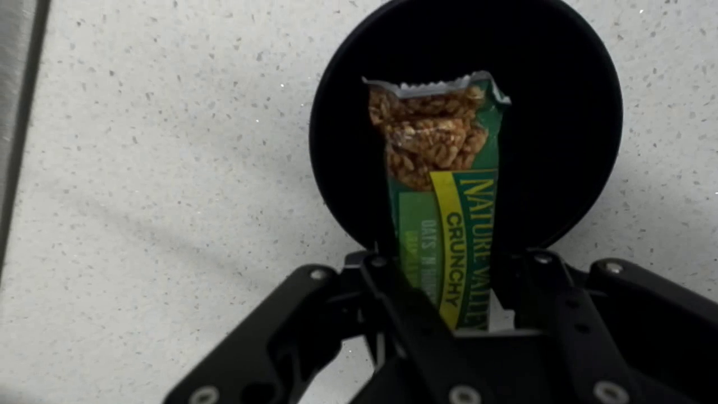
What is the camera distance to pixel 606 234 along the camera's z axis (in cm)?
24.2

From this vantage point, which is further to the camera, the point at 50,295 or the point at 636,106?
the point at 50,295

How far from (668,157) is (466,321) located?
16.1 cm

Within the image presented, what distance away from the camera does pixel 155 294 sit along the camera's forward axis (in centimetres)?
28.4

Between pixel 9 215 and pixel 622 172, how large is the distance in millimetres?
375

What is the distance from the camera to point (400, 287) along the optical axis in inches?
4.32

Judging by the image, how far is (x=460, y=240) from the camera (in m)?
0.141

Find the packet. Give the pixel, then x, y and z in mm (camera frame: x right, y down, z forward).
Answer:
(446,202), at (28, 2, 138)

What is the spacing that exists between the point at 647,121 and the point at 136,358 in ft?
1.219

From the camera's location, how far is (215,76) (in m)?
0.220

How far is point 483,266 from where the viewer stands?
0.472 ft

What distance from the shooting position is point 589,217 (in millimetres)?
238

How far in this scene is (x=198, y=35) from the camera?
0.697 feet

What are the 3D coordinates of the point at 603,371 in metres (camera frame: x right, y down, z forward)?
(0.043, 0.031, 0.074)

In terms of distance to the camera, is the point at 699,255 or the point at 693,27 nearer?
the point at 693,27

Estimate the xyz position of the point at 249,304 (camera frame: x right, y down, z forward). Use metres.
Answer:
(-0.078, 0.074, 0.281)

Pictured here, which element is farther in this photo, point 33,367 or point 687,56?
point 33,367

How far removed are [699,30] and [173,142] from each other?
0.911 ft
